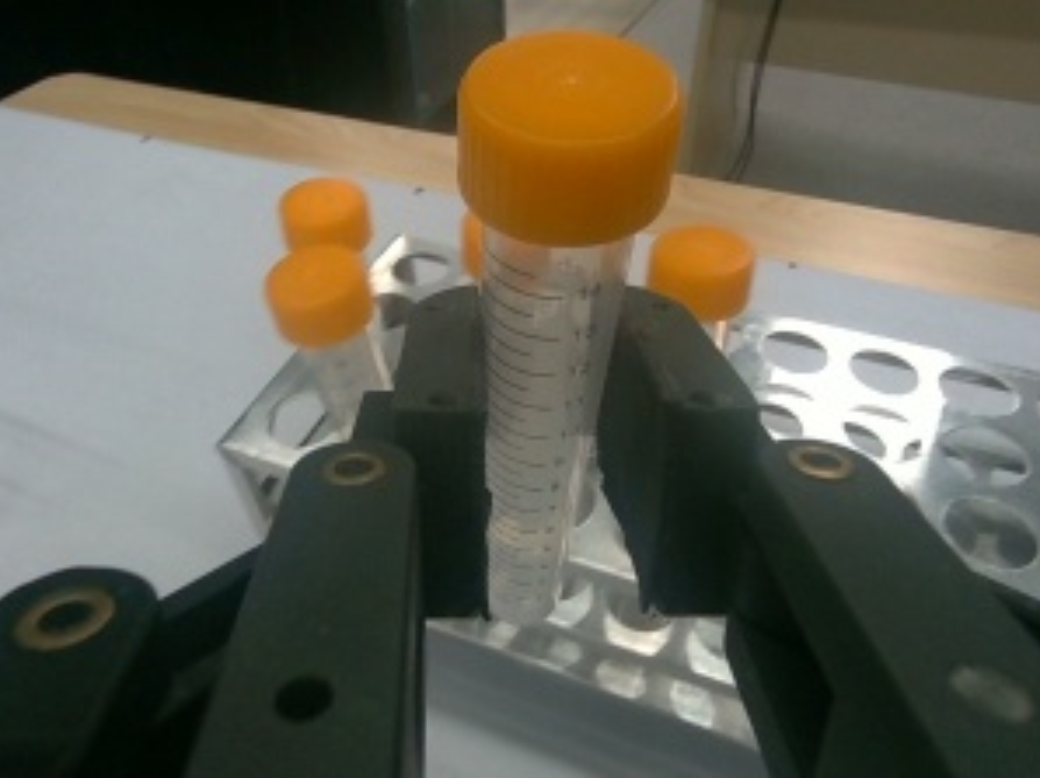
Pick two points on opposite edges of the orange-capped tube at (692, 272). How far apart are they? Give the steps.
Actual size ≈ 2.1 cm
Edges: (649, 251), (746, 299)
Size in pixels = √((746 - 649)² + (299 - 251)²) = 108 px
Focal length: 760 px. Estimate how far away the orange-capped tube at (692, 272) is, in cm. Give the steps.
Distance from the camera = focal length × actual size / size in pixels = 760 × 2.1 / 108 = 14.8 cm
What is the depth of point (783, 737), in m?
0.07
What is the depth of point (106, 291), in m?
0.37
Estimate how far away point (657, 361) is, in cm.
8.4
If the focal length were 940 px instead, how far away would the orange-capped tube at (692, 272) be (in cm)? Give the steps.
Distance from the camera = focal length × actual size / size in pixels = 940 × 2.1 / 108 = 18.3 cm
